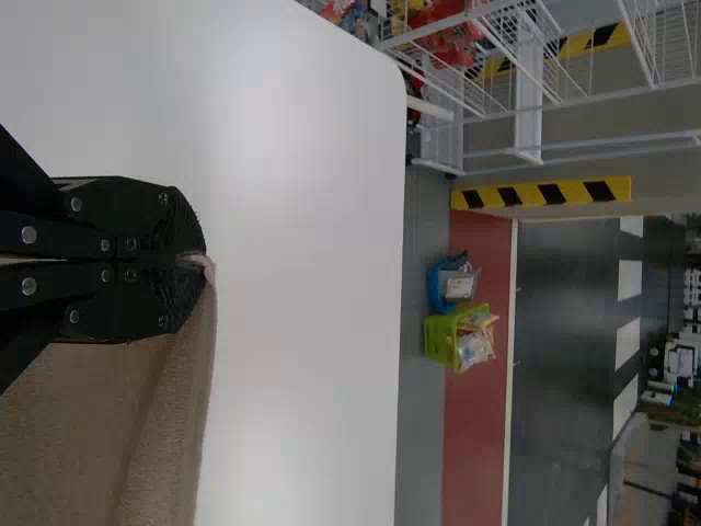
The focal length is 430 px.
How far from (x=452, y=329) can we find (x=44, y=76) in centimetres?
184.8

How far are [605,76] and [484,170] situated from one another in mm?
605

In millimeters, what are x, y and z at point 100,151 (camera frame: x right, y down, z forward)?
(-158, -68, 270)

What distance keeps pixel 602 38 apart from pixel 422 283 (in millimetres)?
1270

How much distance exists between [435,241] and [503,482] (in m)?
1.867

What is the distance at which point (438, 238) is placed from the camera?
215.0 cm

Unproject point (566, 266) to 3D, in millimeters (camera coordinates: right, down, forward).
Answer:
(1945, 72, 3836)

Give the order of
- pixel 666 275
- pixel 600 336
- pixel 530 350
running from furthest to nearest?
pixel 666 275 → pixel 600 336 → pixel 530 350

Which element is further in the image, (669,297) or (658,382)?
(669,297)

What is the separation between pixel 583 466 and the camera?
4.495 m

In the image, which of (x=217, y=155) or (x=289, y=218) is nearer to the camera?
(x=217, y=155)

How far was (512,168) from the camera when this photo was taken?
194.8 cm

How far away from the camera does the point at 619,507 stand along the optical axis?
5661mm

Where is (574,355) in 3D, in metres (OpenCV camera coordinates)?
(2.157, 0.930, 4.101)

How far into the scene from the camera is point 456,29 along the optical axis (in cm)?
112.4

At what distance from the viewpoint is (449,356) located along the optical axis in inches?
76.83

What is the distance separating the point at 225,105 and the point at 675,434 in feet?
33.321

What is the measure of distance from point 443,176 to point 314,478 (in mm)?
1919

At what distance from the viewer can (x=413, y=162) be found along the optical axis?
1.867 meters

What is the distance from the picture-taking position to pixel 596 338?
4.770 metres

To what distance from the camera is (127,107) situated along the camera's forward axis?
11.08 inches

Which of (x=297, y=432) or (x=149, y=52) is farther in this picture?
(x=297, y=432)

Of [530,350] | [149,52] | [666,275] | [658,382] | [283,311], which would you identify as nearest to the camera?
[149,52]
